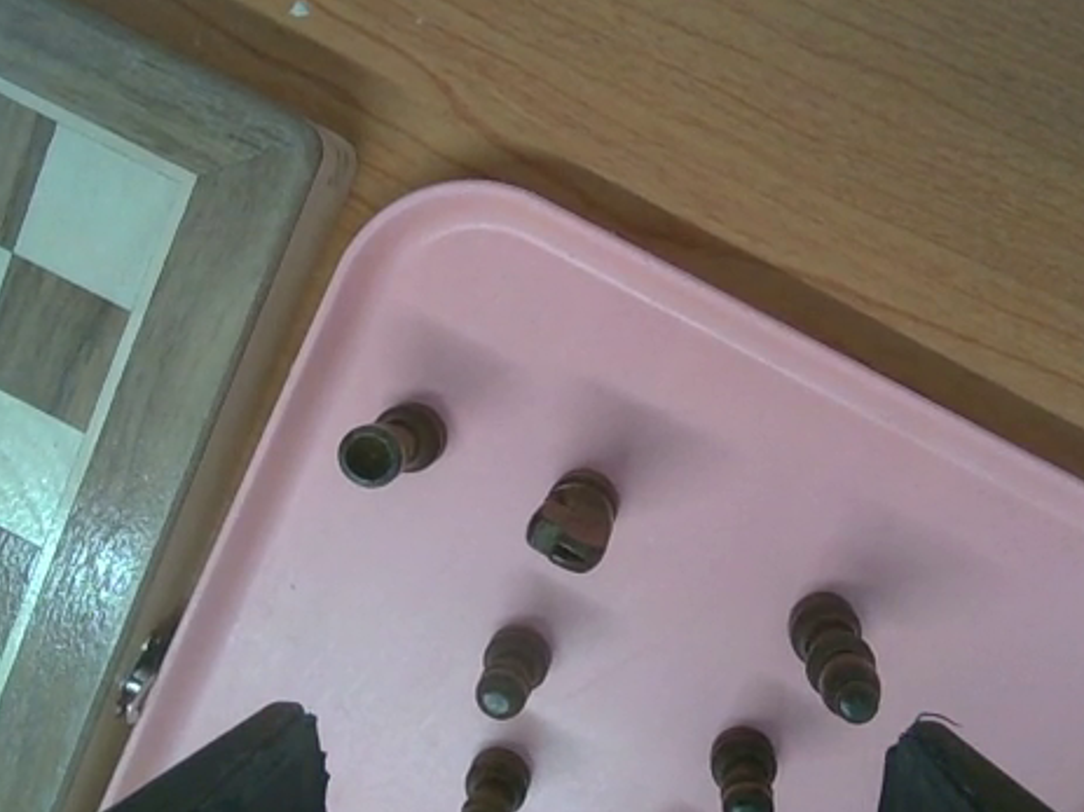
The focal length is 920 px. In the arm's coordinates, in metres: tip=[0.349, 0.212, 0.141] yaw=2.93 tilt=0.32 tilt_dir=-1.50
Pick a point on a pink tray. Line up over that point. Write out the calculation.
Pink tray: at (1038, 616)
Where the gripper would land: (663, 510)
Error right in the image ≈ 0.088 m
Error up in the image ≈ -0.023 m
Image right, in the arm's axes = (cos(yaw), sin(yaw)) = (cos(2.93), sin(2.93)) = (-0.978, 0.210)
Image up, in the arm's axes = (-sin(yaw), cos(yaw)) = (-0.210, -0.978)
Move = error right × image right + error up × image up = 0.088 × (-0.978, 0.210) + (-0.023) × (-0.210, -0.978) = (-0.081, 0.041) m
Target = tip + move = (0.349, 0.212) + (-0.081, 0.041) = (0.268, 0.253) m
Length of the move = √((-0.081)² + 0.041²) = 0.091 m
Lined up before moving (within 0.02 m)? 0.091 ≥ 0.02, so no
